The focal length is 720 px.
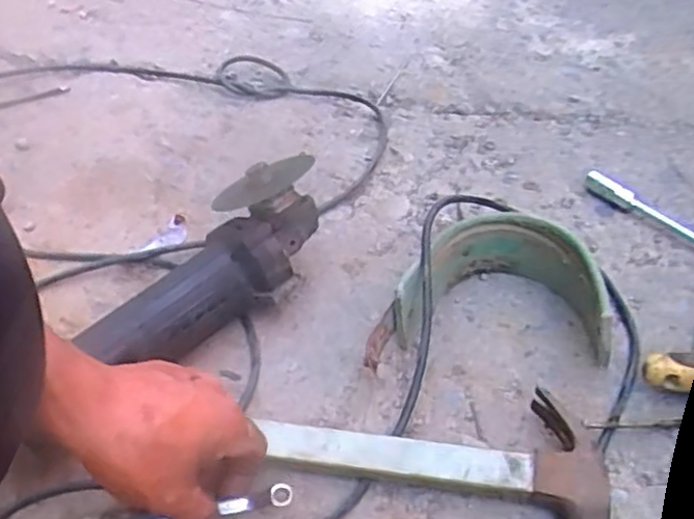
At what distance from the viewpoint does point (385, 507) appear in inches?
18.83

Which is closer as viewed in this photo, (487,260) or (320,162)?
(487,260)

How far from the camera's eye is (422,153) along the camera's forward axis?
77.1 centimetres

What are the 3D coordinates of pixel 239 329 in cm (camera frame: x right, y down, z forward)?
(-8.7, 5.6, 58.0)

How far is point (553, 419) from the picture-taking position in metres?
0.50

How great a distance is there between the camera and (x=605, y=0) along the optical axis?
1.04 m

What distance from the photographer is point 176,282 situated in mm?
543

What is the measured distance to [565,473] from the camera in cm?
45.9

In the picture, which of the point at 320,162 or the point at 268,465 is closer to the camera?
the point at 268,465

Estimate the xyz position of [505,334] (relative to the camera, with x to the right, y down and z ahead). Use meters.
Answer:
(0.128, 0.061, 0.582)

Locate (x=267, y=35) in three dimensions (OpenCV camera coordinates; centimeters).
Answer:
(-11.1, -31.2, 100.5)

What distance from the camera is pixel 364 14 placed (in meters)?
1.01

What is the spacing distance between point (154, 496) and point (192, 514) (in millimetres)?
43

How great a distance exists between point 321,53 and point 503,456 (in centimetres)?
63.2

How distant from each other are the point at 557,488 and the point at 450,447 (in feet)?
0.23

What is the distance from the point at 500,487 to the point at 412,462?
0.188ft

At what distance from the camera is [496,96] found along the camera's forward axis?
2.796 ft

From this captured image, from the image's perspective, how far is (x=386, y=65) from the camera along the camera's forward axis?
91.4 centimetres

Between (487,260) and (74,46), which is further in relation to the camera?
(74,46)

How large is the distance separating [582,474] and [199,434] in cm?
24.2

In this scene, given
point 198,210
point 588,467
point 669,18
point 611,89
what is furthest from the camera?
point 669,18

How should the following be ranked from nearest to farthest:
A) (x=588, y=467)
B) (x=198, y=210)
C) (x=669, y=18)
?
(x=588, y=467), (x=198, y=210), (x=669, y=18)

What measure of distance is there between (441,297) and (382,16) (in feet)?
1.80
